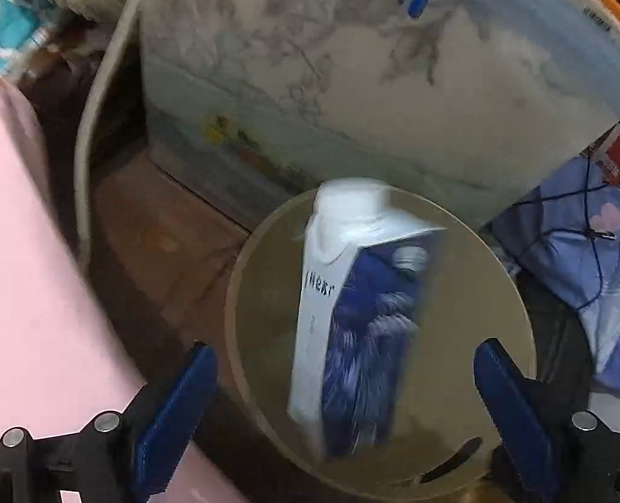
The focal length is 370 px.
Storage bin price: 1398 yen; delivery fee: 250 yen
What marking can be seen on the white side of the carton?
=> Dark printed lettering
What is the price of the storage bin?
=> 1398 yen
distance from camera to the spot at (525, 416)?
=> 71 mm
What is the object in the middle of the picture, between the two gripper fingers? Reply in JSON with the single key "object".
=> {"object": "carton with a white cap"}
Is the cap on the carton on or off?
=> The white cap is on the carton.
